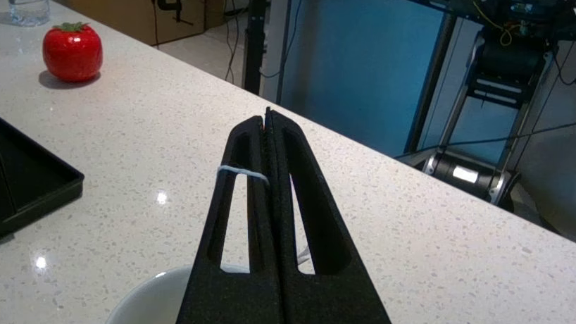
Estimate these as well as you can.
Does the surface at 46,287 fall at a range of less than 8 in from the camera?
No
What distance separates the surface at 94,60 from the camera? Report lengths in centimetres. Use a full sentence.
Seen from the camera, the surface at 94,60 lies at a depth of 55.3 cm.
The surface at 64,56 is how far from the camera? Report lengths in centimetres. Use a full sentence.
The estimated depth of the surface at 64,56 from the camera is 53.0 cm.
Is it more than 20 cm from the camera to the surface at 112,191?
Yes
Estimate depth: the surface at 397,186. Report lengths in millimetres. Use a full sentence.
Seen from the camera, the surface at 397,186 lies at a depth of 445 mm.
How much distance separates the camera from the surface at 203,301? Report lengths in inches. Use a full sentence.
The distance between the lens and the surface at 203,301 is 2.9 in.
